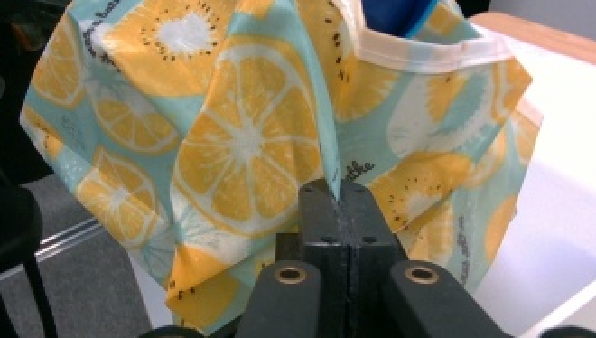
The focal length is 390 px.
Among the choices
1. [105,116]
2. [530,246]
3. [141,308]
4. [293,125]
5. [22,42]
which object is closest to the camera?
[293,125]

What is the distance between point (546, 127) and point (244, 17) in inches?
13.72

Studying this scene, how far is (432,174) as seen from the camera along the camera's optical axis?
153 millimetres

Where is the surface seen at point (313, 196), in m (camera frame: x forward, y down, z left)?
(0.104, 0.007, -0.004)

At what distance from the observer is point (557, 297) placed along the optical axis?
239 mm

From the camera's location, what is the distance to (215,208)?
125mm

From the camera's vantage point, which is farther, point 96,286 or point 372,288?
point 96,286

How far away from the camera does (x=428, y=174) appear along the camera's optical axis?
15.3 centimetres

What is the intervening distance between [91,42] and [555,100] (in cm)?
41.1

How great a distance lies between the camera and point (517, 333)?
0.225 meters

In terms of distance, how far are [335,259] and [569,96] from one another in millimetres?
415

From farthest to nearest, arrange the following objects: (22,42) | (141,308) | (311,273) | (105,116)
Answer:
(141,308) > (22,42) > (105,116) > (311,273)

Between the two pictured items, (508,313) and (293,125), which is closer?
(293,125)

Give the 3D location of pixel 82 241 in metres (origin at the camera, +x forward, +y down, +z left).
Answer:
(1.211, 0.227, 0.678)

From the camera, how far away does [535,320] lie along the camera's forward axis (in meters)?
0.230

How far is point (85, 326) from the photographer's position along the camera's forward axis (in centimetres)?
98.8

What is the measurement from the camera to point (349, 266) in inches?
3.21

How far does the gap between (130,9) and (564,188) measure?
0.319 meters

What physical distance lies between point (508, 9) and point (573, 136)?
1462 mm

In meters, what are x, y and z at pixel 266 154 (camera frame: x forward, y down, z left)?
(0.120, -0.004, 0.010)

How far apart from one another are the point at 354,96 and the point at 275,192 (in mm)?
40

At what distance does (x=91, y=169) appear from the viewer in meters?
0.174

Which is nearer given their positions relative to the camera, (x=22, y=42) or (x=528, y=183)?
(x=22, y=42)
